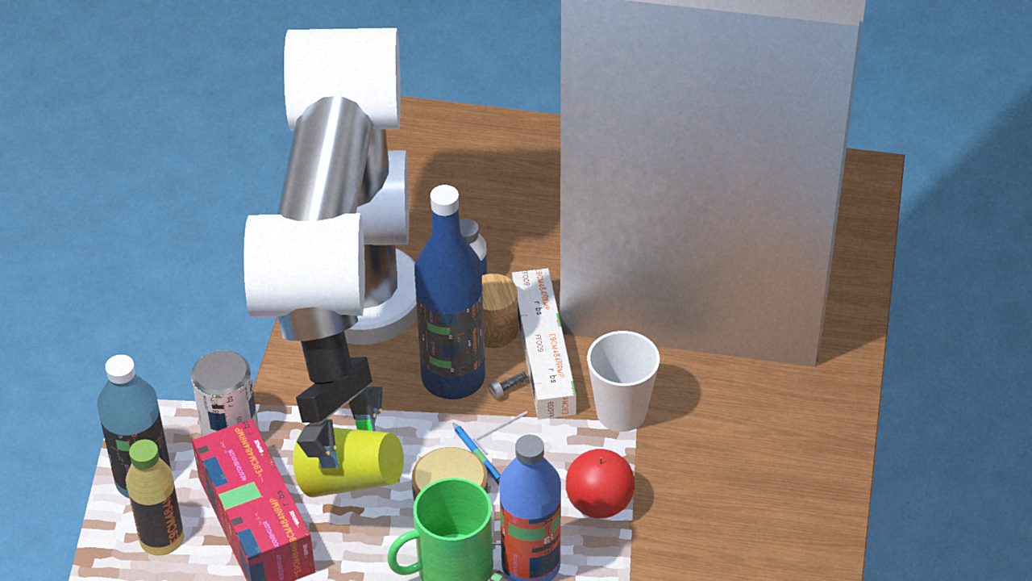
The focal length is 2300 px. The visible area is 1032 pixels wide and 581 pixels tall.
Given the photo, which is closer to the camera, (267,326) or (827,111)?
(827,111)

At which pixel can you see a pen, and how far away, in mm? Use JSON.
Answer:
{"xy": [476, 452], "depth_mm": 2634}

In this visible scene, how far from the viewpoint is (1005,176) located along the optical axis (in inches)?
157.03

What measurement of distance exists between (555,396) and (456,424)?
12.0cm

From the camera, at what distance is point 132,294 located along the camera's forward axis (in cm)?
382.5

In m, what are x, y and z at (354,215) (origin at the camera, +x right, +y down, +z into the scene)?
(-0.171, -0.080, 2.436)

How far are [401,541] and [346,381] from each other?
182 millimetres

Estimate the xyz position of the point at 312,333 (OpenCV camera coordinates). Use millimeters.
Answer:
(-214, 45, 2425)

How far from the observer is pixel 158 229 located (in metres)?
3.926

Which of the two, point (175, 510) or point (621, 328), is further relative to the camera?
point (621, 328)

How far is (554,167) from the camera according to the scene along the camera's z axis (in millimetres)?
2958

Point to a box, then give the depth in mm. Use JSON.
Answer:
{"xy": [253, 504], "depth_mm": 2508}

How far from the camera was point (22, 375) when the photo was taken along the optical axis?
12.167 feet

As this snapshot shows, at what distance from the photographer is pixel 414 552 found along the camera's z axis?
2551 mm

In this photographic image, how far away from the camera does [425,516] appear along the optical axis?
251.1cm

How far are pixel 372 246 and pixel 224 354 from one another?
22.0cm

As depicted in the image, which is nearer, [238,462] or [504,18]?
[238,462]

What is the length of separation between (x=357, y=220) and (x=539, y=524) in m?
0.374

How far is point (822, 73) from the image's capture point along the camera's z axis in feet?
7.841
